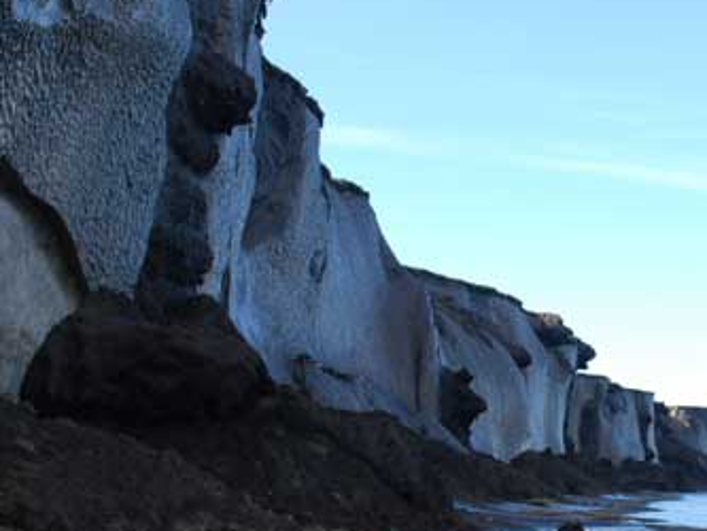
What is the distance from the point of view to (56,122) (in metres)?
16.6

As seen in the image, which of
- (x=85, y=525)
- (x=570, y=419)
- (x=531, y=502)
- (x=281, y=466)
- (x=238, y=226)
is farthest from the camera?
(x=570, y=419)

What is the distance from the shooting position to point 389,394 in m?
37.3

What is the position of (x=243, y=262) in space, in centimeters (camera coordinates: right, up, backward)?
(-243, 7, -2909)

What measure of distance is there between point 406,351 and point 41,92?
1025 inches

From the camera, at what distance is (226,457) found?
15.2 metres

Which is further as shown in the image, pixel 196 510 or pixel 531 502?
pixel 531 502

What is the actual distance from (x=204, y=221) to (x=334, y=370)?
12.2 meters

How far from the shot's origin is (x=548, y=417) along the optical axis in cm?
6686

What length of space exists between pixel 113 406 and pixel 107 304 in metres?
2.53

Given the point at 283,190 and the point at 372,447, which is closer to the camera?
the point at 372,447

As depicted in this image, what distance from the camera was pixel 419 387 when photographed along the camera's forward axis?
4144 centimetres

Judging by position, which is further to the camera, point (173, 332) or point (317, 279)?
point (317, 279)

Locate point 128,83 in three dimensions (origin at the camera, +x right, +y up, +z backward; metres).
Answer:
(-3.07, 2.49, -18.14)

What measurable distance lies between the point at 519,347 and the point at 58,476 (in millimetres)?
48691

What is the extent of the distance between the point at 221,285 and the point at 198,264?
11.7 ft

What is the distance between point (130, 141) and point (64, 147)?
1690 mm

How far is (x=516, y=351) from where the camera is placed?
57978 mm

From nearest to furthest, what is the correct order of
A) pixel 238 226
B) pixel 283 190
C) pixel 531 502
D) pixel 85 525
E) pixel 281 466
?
1. pixel 85 525
2. pixel 281 466
3. pixel 238 226
4. pixel 283 190
5. pixel 531 502

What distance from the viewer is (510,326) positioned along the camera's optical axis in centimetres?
6114

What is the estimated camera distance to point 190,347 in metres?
15.4

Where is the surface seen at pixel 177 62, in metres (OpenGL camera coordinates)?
(-2.54, 2.95, -19.10)

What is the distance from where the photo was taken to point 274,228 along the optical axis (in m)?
31.3
